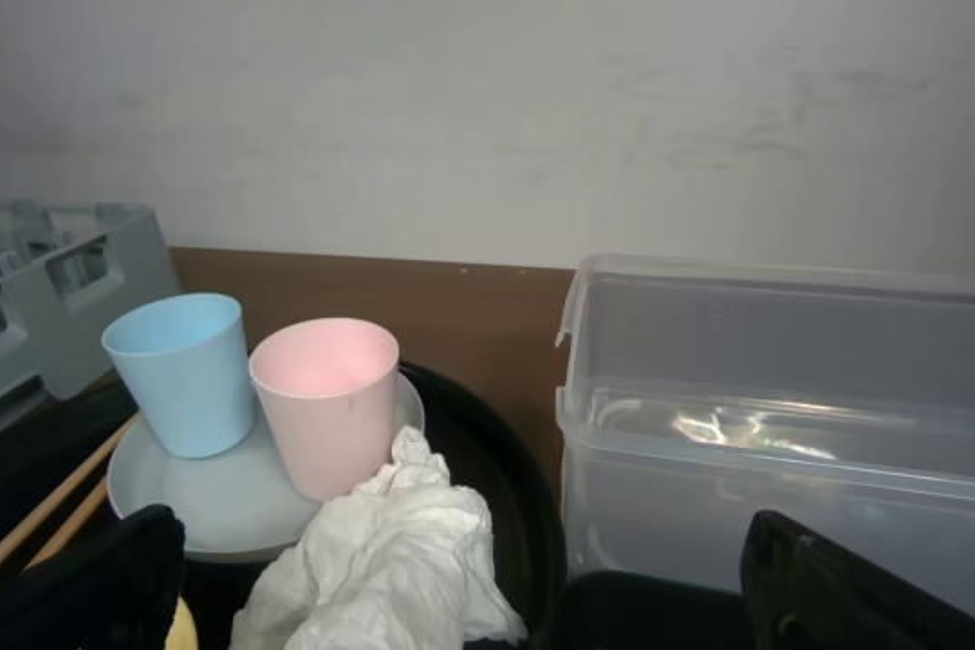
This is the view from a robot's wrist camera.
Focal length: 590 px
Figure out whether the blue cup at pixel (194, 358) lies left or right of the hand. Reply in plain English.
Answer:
With respect to the fingers, the blue cup at pixel (194, 358) is located on the left.
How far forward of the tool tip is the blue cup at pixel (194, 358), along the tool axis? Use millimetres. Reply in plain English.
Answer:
Along where the gripper points, the separation between its tips and the blue cup at pixel (194, 358) is 211 millimetres.
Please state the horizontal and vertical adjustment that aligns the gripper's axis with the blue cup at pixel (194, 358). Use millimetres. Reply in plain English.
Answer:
In the gripper's own frame, pointing the fingers straight at the blue cup at pixel (194, 358) calls for a shift of 147 millimetres left and 80 millimetres down.
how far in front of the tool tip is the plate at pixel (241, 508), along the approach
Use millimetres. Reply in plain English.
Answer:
In the gripper's forward direction, the gap from the tips to the plate at pixel (241, 508) measures 185 millimetres.
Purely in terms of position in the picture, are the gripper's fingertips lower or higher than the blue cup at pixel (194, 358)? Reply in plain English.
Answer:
In the picture, the gripper's fingertips appear lower than the blue cup at pixel (194, 358).
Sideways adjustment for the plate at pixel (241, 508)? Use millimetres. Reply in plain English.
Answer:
Lining my fingers up with the plate at pixel (241, 508) takes a sideways move of 125 millimetres left.
